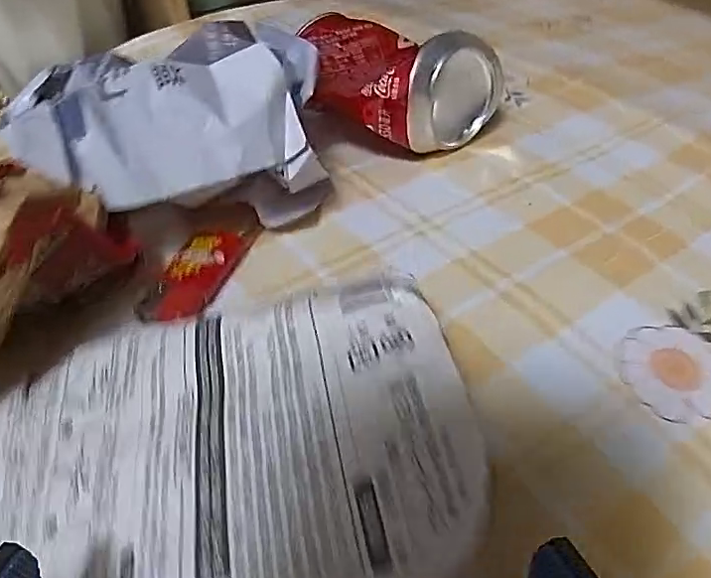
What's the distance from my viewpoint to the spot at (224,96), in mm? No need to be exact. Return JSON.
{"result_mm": 205}

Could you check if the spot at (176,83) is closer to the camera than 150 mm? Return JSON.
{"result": false}

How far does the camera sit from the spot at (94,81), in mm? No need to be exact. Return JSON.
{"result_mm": 182}

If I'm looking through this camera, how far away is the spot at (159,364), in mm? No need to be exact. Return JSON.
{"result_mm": 161}

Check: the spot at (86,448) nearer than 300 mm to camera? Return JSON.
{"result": true}

